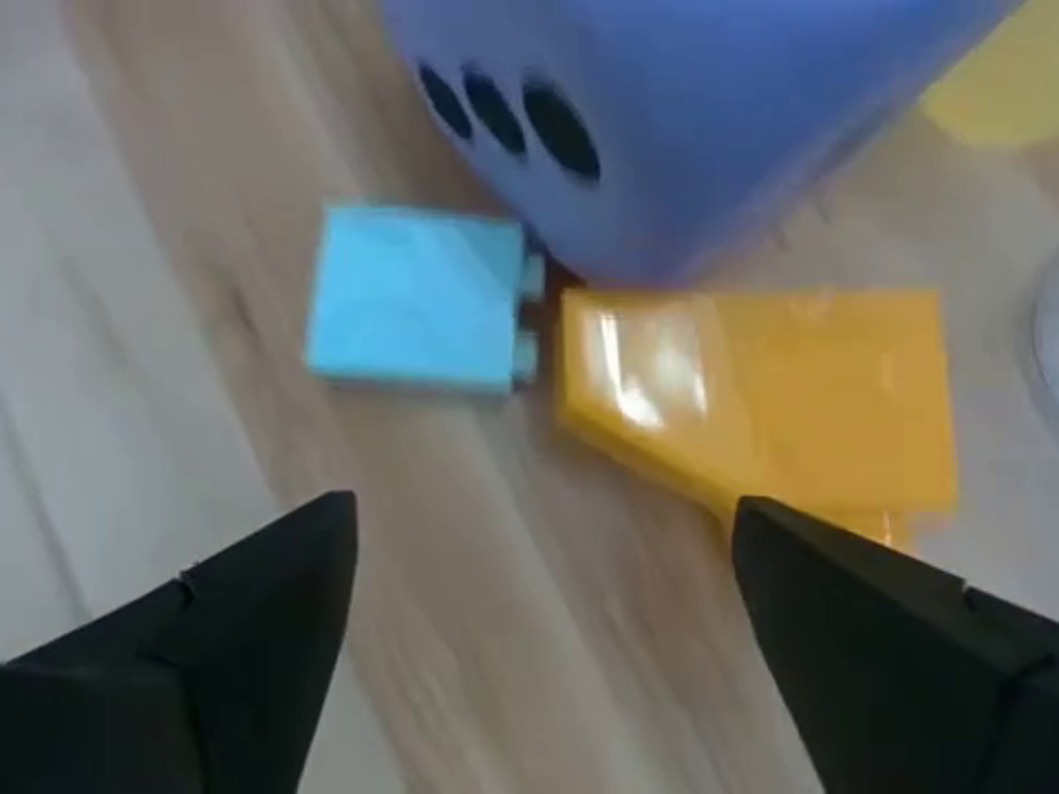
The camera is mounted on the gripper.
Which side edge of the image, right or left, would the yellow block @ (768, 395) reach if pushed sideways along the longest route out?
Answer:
left
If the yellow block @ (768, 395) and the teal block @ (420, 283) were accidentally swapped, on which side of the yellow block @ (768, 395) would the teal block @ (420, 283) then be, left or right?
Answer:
right
